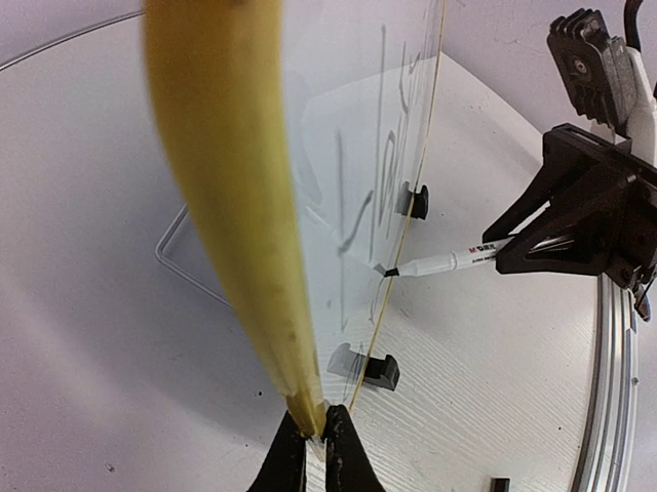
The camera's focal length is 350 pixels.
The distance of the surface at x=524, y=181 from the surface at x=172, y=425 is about 494 millimetres.
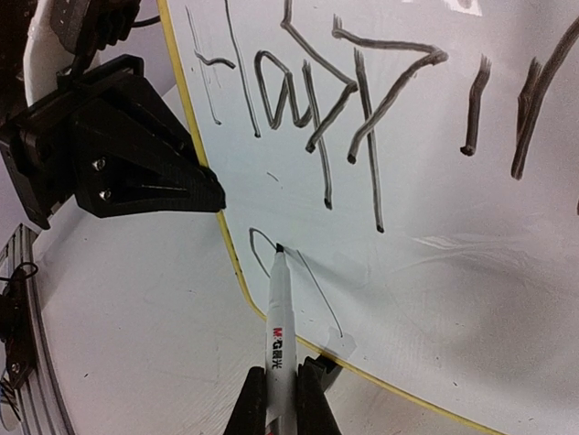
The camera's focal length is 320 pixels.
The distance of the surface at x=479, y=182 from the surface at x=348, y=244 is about 53 millimetres.
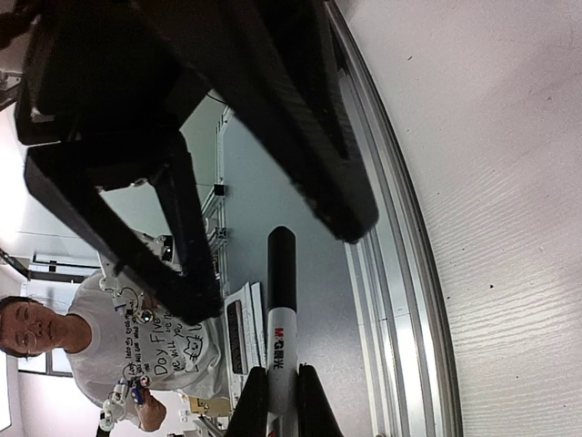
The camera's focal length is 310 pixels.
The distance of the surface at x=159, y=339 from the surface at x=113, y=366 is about 185 millimetres.
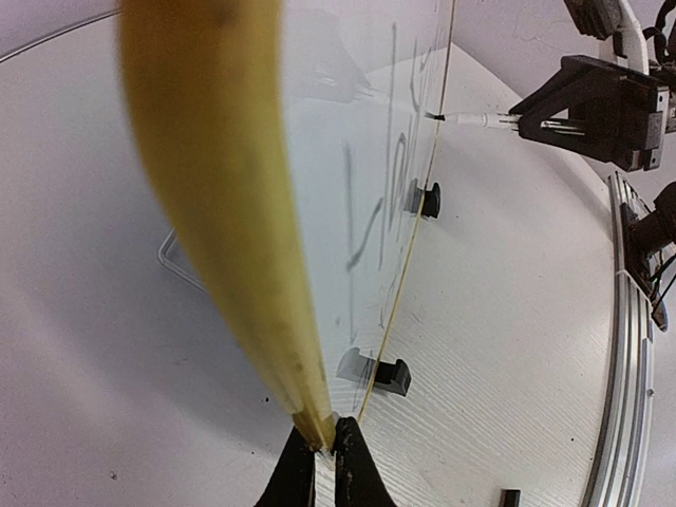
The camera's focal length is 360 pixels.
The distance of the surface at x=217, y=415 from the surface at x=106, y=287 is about 100 millimetres.
